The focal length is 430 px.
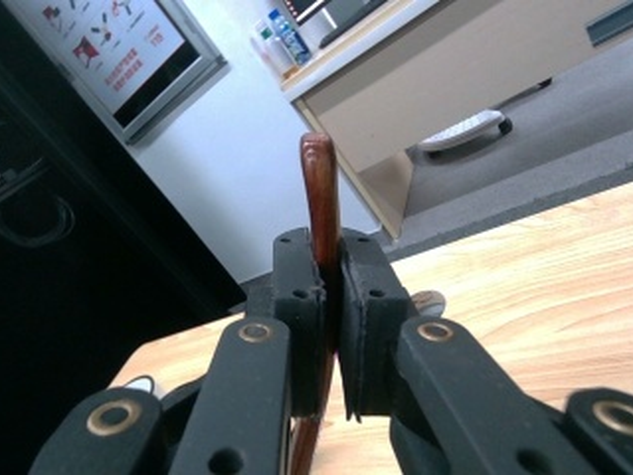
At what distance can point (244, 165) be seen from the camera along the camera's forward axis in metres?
1.684

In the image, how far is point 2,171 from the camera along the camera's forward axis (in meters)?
1.358

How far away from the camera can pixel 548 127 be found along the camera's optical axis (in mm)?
1650

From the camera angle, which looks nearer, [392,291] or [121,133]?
[392,291]

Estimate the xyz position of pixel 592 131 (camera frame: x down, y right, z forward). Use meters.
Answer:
(-0.349, 0.906, 1.477)

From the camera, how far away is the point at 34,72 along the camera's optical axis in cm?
138.2

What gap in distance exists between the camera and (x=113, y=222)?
1559mm

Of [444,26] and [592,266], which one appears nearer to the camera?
[592,266]

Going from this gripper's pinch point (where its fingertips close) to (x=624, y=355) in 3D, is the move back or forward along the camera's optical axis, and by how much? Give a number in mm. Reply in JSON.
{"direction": "forward", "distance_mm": 138}

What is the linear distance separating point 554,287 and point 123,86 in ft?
5.481

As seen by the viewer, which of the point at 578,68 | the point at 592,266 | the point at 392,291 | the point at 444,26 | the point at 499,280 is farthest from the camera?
the point at 578,68

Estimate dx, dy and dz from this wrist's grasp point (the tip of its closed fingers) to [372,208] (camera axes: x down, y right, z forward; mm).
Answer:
(-115, 210, 1543)

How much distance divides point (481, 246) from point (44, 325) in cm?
144.3

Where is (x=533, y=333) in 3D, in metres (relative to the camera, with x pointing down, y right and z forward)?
(0.064, 0.144, 0.296)

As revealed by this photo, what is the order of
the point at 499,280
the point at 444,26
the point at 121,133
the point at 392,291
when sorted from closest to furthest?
1. the point at 392,291
2. the point at 499,280
3. the point at 444,26
4. the point at 121,133

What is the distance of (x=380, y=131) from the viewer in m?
1.483

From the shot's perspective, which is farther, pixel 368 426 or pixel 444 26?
pixel 444 26

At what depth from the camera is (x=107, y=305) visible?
1536mm

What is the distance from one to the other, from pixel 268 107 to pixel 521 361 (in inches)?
54.61

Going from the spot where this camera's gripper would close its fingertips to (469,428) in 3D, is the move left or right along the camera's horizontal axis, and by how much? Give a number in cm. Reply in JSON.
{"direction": "right", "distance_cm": 1.7}

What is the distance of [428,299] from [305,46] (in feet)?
4.509

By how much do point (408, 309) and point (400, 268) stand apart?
14.79 inches

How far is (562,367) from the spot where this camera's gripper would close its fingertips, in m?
0.224

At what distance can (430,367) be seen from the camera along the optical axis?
0.062 m

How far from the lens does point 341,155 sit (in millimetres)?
1562

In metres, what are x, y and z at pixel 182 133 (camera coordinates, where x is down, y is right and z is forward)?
(-0.409, -0.527, 1.657)

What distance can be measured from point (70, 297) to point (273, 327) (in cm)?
162.7
